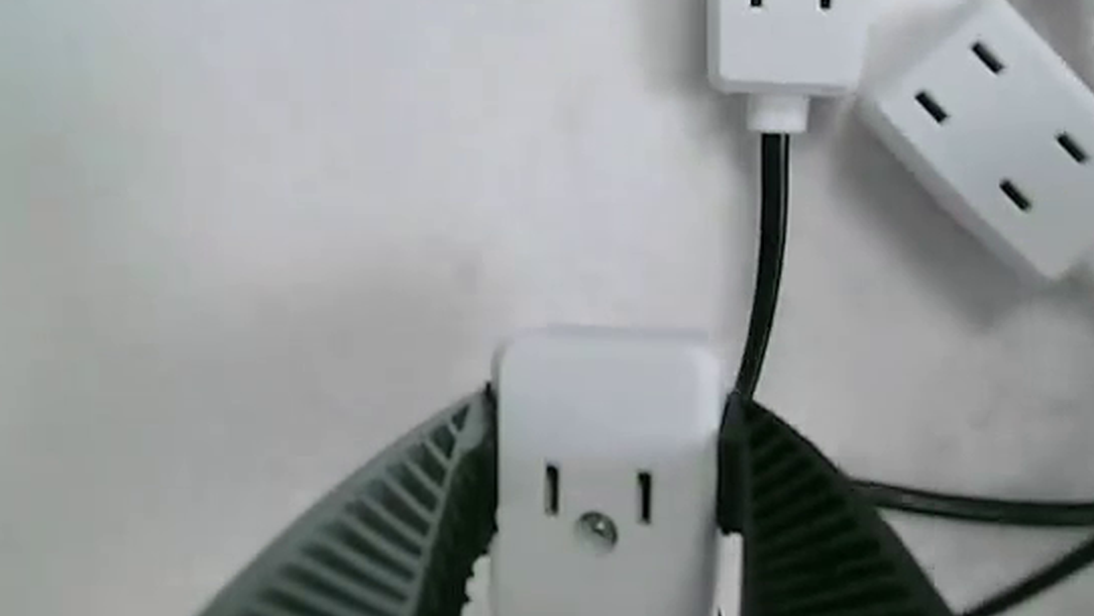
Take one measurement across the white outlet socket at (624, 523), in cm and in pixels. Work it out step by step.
Real span ≈ 2.9 cm
Endpoints: (497, 518), (717, 528)
Span in pixels = √((717 - 497)² + (528 - 518)²) = 220 px
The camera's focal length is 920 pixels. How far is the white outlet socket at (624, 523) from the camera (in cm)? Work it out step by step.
Depth = focal length · real span / span in pixels = 920 · 2.9 / 220 = 12.1 cm
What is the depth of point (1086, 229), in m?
0.158
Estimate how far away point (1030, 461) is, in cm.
17.5
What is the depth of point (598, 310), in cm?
17.6
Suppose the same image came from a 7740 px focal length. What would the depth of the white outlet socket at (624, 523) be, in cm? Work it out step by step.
Depth = focal length · real span / span in pixels = 7740 · 2.9 / 220 = 102.0 cm
